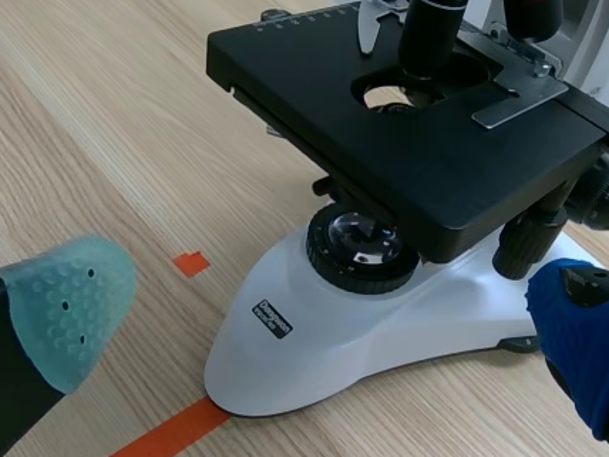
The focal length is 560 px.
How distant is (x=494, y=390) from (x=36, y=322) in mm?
323

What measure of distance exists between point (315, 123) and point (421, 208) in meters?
0.054

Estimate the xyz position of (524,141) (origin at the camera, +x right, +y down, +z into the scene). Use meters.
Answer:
(0.090, -0.036, 0.222)

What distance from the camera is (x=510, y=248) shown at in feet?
0.997

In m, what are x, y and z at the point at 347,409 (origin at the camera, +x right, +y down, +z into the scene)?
(0.026, 0.110, 0.333)

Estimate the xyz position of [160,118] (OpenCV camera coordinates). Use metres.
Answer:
(-0.125, -0.095, 0.513)

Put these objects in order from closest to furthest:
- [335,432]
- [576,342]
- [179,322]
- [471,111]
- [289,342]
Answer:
[576,342], [471,111], [289,342], [335,432], [179,322]

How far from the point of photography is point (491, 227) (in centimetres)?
19.5

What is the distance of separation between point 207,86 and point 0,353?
1.630 feet

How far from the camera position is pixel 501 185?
19.8 cm

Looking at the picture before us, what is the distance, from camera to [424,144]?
8.28 inches

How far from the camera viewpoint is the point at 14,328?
0.304ft

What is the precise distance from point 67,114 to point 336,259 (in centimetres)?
31.3

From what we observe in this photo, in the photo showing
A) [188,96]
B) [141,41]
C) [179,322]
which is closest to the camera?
[179,322]

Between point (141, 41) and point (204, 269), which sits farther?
point (141, 41)

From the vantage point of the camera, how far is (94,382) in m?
0.327

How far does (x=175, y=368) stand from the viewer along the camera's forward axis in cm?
33.9

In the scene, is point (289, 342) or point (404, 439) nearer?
point (289, 342)

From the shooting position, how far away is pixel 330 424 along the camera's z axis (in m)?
0.325

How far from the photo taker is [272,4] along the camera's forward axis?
71.2 centimetres

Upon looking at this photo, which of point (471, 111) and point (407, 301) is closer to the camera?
point (471, 111)

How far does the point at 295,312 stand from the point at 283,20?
0.478 ft

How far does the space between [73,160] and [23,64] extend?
0.144 m
